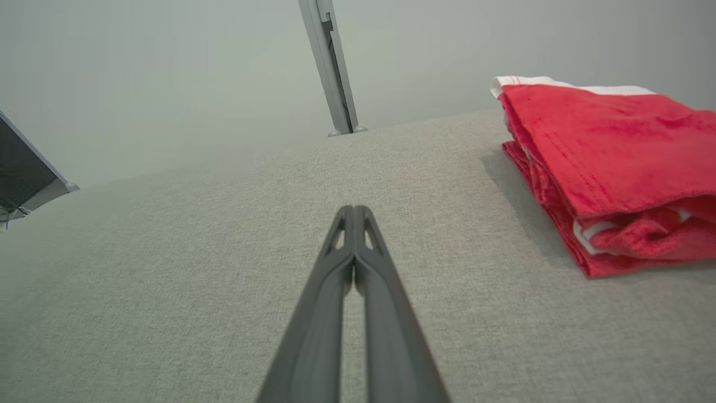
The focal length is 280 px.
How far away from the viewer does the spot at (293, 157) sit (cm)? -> 39.0
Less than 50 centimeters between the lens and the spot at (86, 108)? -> no
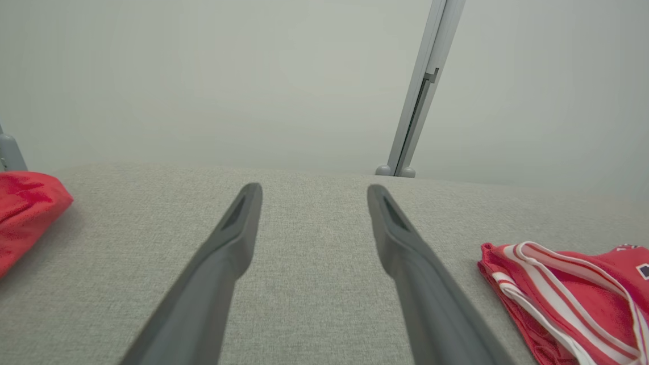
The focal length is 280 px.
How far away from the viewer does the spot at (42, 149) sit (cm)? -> 67.4
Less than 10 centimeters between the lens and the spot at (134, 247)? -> no
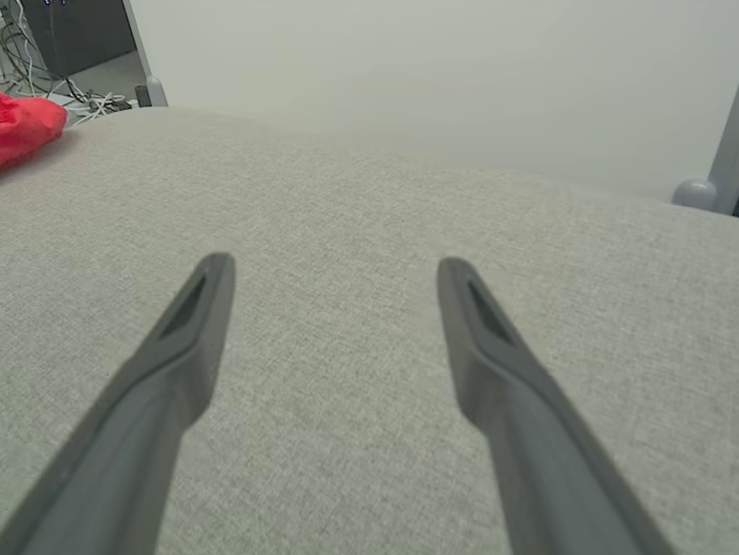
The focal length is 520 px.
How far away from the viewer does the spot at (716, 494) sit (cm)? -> 17.3
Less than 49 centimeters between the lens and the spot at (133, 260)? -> yes
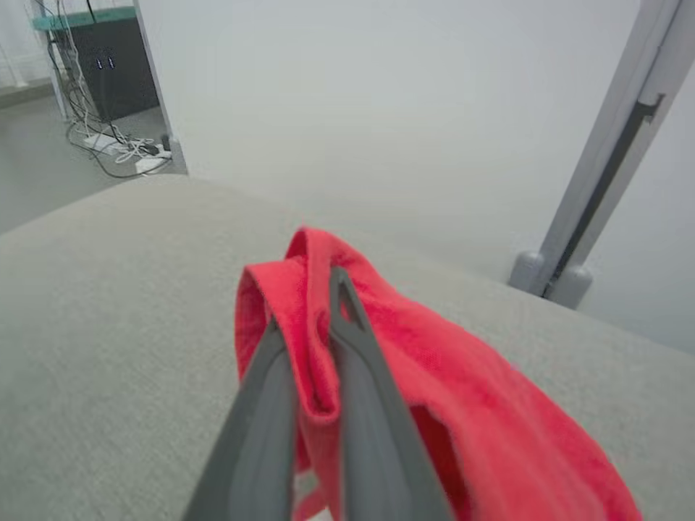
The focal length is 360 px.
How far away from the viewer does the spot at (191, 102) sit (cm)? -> 88.5
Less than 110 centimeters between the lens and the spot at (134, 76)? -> no
